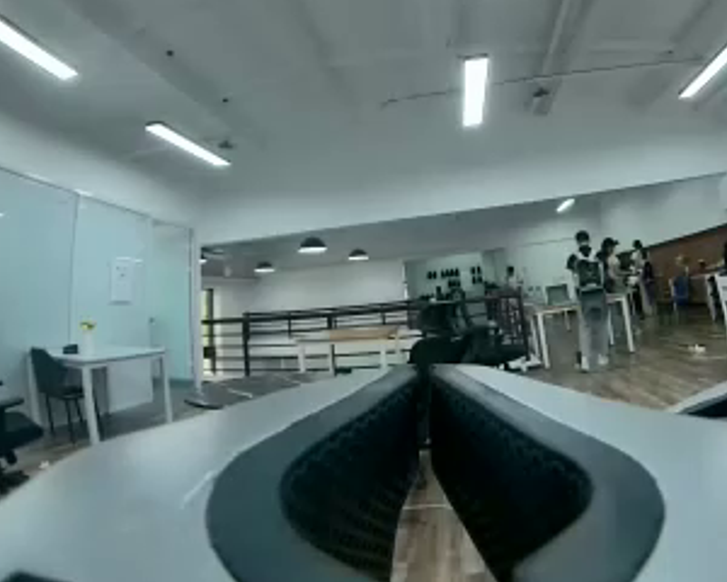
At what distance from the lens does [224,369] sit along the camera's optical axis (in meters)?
5.615

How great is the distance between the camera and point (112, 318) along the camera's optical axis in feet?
12.996

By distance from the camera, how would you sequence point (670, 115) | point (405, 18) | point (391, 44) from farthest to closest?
point (670, 115), point (391, 44), point (405, 18)

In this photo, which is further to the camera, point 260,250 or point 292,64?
point 260,250

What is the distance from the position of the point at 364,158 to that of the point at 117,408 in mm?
4289

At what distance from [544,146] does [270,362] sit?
4.918 metres

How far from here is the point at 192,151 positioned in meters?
3.605

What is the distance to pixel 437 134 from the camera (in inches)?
178.50

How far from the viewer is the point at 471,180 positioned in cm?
445.6

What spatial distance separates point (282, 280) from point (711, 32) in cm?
653.1

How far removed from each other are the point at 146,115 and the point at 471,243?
181.25 inches

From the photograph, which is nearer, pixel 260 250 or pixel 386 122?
pixel 386 122

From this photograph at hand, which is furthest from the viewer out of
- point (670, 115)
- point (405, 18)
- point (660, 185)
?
point (660, 185)

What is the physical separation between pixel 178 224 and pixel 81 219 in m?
1.567

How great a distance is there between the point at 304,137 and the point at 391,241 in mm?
2000

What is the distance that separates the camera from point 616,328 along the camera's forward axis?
446.2 centimetres

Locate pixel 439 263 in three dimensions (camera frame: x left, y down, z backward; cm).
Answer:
(-107.4, -37.4, -513.4)

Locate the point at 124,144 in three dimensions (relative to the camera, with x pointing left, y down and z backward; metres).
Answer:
(2.980, -1.610, -3.910)

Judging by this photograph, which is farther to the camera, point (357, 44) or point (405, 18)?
point (357, 44)

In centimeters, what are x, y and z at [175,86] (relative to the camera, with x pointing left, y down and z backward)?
(209.2, -205.3, -334.3)

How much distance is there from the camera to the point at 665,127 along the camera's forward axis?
12.094ft

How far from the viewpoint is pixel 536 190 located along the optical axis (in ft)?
13.927

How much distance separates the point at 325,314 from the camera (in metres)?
5.095
